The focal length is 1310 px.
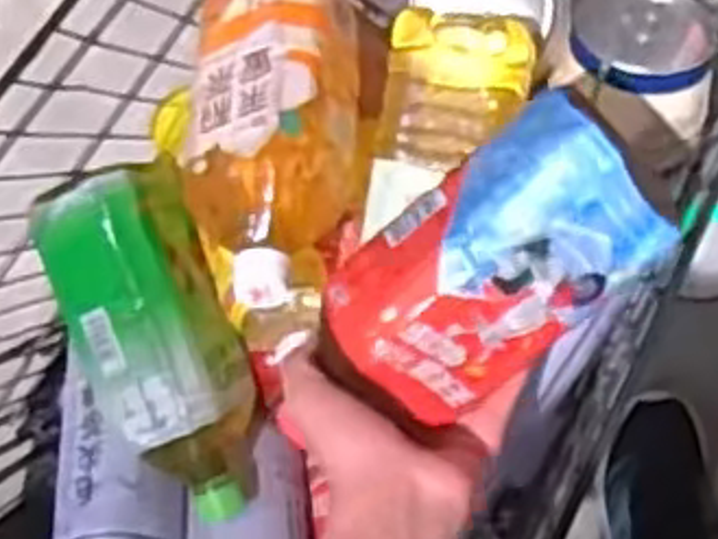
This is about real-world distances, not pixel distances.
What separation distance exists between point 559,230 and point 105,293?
30.7cm

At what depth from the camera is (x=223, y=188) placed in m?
0.78

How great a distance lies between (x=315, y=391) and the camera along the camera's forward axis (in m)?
0.64

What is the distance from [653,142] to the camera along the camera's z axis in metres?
0.81

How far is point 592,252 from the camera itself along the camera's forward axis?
62.0 cm

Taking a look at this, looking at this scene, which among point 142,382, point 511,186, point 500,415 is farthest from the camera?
point 142,382

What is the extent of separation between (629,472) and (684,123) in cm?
61.9

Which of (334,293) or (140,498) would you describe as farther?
(140,498)

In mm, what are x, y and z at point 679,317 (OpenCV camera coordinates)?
(350, 52, 1417)

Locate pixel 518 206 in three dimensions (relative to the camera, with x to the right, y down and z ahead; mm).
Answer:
(75, -30, 610)

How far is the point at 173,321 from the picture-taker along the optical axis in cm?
78.6

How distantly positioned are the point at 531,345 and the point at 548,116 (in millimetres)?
114

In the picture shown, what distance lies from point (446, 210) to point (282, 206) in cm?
19.4

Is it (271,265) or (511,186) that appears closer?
(511,186)

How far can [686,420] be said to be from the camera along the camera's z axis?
54.30 inches

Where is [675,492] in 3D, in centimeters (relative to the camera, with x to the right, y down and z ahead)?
(32.4, 22.8, 132.6)

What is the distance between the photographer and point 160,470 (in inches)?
32.85

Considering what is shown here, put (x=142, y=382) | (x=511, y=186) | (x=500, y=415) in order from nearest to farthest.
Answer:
(x=511, y=186) < (x=500, y=415) < (x=142, y=382)

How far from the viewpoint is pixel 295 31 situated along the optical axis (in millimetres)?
781

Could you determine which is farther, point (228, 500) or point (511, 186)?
point (228, 500)

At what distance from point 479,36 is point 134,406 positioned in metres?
0.30

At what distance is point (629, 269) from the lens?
632 mm

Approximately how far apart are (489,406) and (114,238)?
25.8 centimetres
